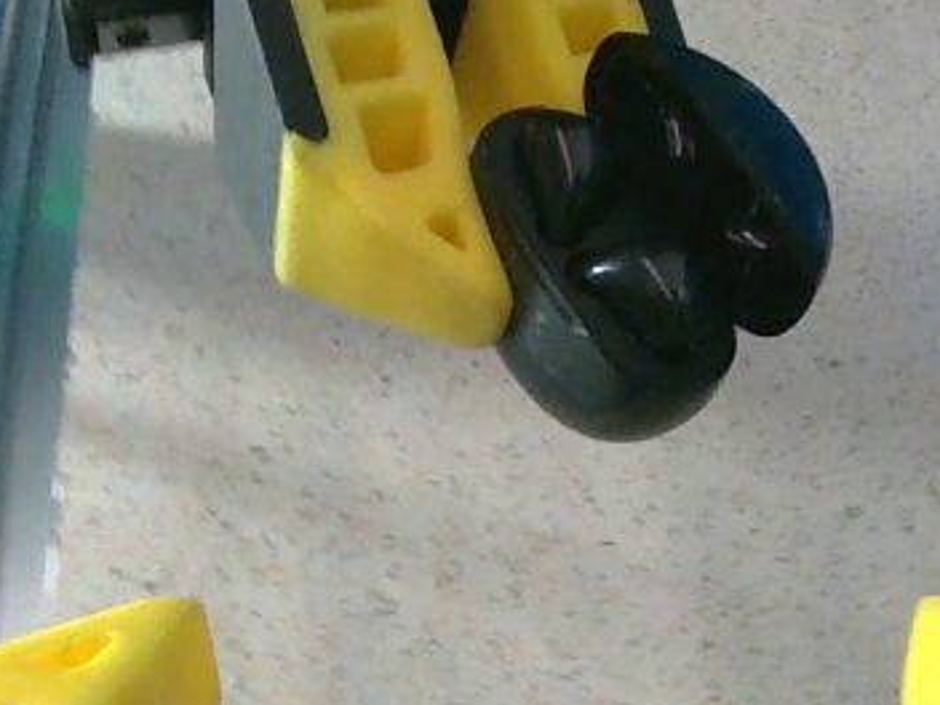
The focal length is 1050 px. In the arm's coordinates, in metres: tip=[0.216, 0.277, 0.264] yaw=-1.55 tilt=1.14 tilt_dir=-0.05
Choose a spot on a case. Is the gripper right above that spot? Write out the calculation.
Case: pixel (607, 353)
Where the gripper would land: below the image
Error right in the image ≈ 0.010 m
Error up in the image ≈ 0.045 m
Image right, in the arm's axes = (cos(yaw), sin(yaw)) = (cos(-1.55), sin(-1.55)) = (0.021, -1.000)
Image up, in the arm's axes = (-sin(yaw), cos(yaw)) = (1.000, 0.021)
Move = error right × image right + error up × image up = 0.010 × (0.021, -1.000) + 0.045 × (1.000, 0.021) = (0.045, -0.009) m
Goal = tip + move = (0.216, 0.277) + (0.045, -0.009) = (0.261, 0.268) m
Distance to move = √(0.045² + (-0.009)²) = 0.046 m
Lined up (within 0.02 m)? 0.046 ≥ 0.02, so no
